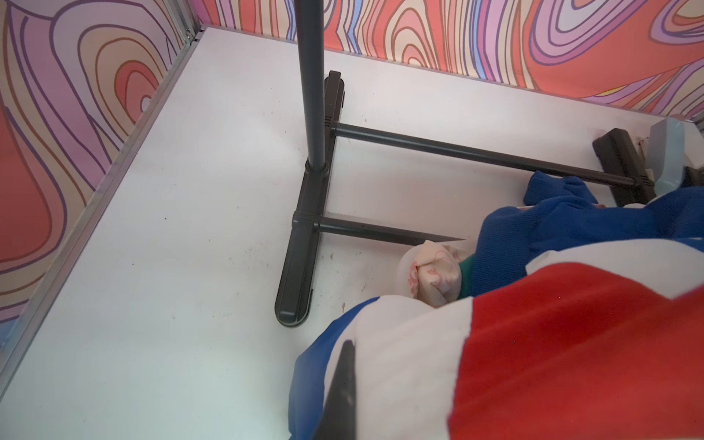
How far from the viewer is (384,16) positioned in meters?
0.483

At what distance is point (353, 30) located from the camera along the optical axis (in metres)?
0.508

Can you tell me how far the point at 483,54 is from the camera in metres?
0.528

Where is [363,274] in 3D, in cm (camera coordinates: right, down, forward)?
(1.4, 7.4, 33.4)

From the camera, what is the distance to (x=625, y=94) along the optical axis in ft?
1.881

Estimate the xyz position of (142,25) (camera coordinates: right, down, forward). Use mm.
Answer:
(-353, -299, 412)

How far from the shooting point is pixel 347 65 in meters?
0.500

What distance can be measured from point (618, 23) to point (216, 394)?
85.3cm

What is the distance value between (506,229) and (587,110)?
1.806ft

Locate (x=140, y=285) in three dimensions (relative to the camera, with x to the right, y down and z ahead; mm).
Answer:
(-253, 77, 293)

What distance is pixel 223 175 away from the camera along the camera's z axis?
36.1cm

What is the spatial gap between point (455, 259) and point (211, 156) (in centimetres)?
36.2

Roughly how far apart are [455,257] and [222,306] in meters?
0.269

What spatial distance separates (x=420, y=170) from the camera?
41.5cm

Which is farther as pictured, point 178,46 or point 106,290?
point 178,46

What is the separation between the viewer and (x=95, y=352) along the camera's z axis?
0.861 ft

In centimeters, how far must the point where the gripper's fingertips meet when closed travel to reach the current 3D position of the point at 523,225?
20.6

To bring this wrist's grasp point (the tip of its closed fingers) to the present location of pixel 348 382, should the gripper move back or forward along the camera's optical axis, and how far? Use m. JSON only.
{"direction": "back", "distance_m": 0.024}

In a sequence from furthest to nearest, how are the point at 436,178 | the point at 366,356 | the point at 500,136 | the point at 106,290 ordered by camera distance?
the point at 500,136 > the point at 436,178 > the point at 106,290 > the point at 366,356

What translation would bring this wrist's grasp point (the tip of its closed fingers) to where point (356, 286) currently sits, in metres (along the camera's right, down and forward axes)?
(0.005, 0.037, 0.231)

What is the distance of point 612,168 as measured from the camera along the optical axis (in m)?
0.465

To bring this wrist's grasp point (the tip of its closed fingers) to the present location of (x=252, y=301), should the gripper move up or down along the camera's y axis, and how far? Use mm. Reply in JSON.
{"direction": "down", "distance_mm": 47}

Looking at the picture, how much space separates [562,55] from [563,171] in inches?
10.91

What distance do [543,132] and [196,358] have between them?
26.54 inches

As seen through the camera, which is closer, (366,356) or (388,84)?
(366,356)

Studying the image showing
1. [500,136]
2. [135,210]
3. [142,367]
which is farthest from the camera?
[500,136]
